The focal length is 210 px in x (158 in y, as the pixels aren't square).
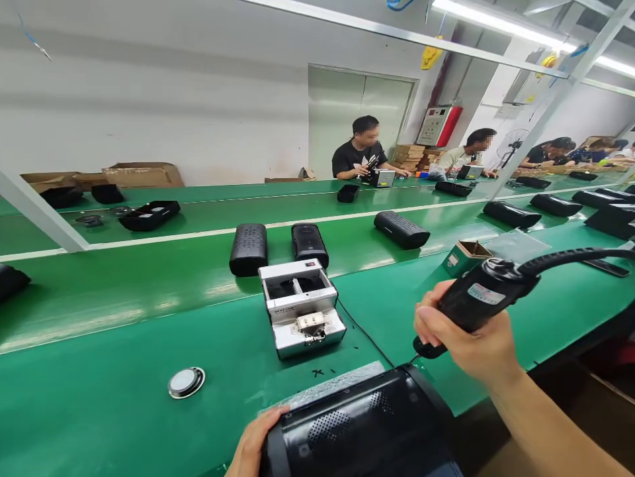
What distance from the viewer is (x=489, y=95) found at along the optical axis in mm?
2772

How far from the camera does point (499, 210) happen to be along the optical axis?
1.052 meters

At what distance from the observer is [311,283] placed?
18.62 inches

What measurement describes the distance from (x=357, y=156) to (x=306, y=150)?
6.478 feet

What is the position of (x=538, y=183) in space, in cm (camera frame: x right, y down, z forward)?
(217.7, -72.2, 193.3)

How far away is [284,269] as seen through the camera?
423 mm

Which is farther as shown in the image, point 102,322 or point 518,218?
point 518,218

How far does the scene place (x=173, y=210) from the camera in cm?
96.3

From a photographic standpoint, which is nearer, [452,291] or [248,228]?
[452,291]

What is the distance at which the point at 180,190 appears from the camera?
146.3 cm

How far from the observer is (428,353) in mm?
246

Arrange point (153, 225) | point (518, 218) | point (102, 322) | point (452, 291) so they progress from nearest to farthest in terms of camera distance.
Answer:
point (452, 291), point (102, 322), point (153, 225), point (518, 218)

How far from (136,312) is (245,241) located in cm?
31.9

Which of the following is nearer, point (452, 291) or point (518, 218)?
point (452, 291)

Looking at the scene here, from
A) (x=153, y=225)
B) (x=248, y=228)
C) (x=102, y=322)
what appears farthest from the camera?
(x=153, y=225)

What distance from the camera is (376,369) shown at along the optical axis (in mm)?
378

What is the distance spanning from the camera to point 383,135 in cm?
417.9

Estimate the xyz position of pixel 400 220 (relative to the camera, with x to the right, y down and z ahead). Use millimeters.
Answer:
(321, -94, 791)

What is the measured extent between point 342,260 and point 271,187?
1.216m

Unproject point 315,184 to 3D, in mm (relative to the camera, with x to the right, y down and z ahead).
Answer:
(-14, -644, 1862)

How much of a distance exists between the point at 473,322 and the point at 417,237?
619mm

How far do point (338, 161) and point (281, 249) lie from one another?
4.769 feet

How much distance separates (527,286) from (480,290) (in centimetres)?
3.0
